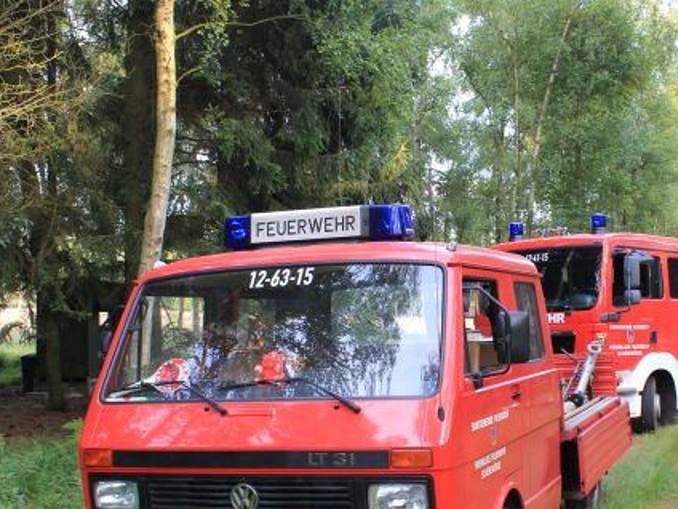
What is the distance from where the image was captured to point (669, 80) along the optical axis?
27.9 metres

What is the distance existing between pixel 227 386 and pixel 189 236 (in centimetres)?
884

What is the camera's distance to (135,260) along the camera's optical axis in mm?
12684

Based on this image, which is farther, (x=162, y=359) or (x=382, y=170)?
(x=382, y=170)

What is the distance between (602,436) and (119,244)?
8258 millimetres

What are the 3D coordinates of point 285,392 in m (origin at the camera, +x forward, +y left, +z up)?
(4.33, 0.28, -0.74)

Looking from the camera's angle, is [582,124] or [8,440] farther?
[582,124]

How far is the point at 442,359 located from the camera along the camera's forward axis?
13.9 ft

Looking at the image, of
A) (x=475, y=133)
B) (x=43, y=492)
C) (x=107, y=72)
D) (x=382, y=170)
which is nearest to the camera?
(x=43, y=492)

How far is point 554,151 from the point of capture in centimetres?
2350

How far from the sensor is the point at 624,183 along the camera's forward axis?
84.9 feet

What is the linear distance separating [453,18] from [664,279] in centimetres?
1282

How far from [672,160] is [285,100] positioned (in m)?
22.9

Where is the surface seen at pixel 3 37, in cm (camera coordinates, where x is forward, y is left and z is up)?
(859, 327, 212)

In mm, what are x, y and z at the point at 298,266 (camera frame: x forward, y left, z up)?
(4760, 230, -72)

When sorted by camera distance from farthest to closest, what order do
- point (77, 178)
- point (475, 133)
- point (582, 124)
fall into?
point (475, 133)
point (582, 124)
point (77, 178)

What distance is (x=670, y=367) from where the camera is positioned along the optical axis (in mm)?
11380

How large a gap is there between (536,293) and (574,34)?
16.5 meters

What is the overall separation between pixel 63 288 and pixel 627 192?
20194 mm

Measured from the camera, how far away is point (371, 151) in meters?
14.0

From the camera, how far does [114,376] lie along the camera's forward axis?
15.9 feet

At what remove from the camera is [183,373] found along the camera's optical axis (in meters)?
4.72

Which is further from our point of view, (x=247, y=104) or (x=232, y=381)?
(x=247, y=104)
